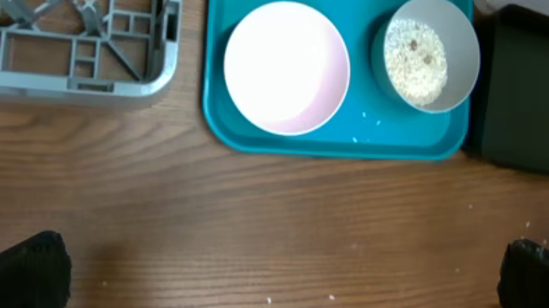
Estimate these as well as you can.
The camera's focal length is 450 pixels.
(1) narrower than 5.4 centimeters, the bowl at x=287, y=58? Return a boolean.
Solution: False
